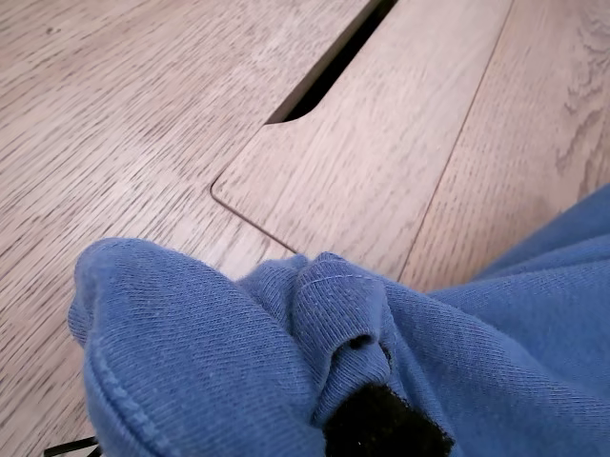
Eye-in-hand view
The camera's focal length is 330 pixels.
Query: What is the range offset of the spot at [359, 63] behind the spot at [50, 200]? I need it in inches. Digits only.
Result: 2.9
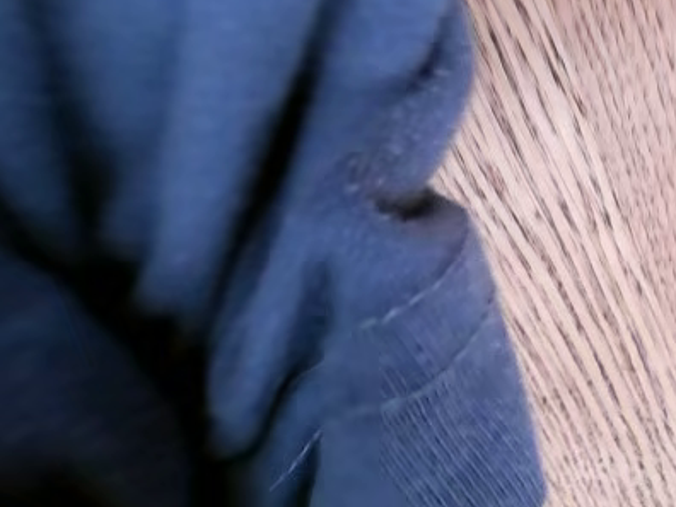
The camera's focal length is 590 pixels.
Query: What is the range offset of the spot at [591, 289] behind the spot at [564, 50]? I need it in inches. Digits only.
Result: 1.0
